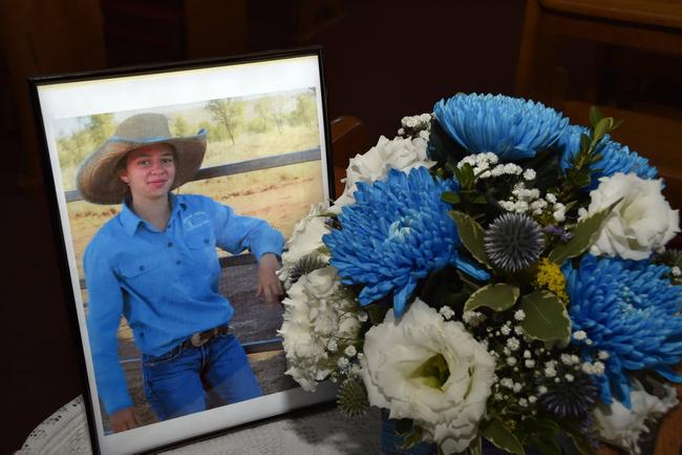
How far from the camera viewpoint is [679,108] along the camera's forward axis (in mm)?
2561

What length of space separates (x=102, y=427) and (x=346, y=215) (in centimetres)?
38

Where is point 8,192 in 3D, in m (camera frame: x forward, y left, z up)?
(2.32, 1.04, 0.11)

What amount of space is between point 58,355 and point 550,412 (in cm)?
143

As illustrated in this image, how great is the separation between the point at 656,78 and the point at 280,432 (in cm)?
213

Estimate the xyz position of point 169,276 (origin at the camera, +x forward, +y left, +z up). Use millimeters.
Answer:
(786, 181, -52)

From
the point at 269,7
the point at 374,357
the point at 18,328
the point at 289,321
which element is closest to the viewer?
the point at 374,357

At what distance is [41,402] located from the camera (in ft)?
5.30

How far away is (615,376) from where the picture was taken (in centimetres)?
58

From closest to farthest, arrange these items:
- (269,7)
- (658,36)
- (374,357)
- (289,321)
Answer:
(374,357), (289,321), (658,36), (269,7)

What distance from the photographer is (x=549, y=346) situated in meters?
0.58

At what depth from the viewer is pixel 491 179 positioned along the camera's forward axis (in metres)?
0.62

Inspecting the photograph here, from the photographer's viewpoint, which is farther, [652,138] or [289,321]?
[652,138]

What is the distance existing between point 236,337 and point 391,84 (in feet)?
7.25

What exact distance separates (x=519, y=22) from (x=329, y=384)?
9.65 feet

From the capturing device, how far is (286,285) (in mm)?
749

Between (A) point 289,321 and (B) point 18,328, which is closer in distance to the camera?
(A) point 289,321

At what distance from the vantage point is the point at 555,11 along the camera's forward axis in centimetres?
126

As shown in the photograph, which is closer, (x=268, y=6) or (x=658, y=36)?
(x=658, y=36)

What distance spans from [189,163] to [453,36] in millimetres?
2770

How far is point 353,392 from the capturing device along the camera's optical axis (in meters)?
0.66

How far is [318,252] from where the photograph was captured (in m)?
0.70

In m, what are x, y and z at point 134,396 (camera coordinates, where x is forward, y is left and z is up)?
(0.79, 0.22, -0.18)
